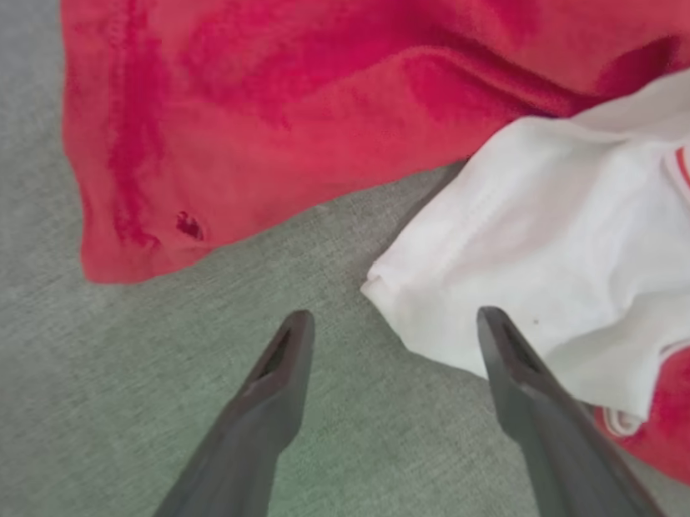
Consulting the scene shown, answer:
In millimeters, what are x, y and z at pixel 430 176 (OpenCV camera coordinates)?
(33, -32, 157)

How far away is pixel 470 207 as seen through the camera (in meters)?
0.14

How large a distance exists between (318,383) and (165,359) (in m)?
0.05

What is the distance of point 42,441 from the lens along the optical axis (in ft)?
0.48

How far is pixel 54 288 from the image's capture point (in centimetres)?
15.6

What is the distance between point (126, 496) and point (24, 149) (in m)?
0.13

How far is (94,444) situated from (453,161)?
0.16 meters

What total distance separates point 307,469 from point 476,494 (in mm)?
61

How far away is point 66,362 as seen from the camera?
151 millimetres

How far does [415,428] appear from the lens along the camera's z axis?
0.470ft

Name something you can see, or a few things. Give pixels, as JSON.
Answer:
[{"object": "white sleeve", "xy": [577, 278]}]

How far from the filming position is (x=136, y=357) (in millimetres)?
150

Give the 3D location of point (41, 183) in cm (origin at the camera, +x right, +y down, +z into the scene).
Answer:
(-11.3, -2.8, 16.5)

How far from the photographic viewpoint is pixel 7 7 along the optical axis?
186 mm

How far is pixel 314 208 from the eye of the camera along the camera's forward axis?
15.6 centimetres
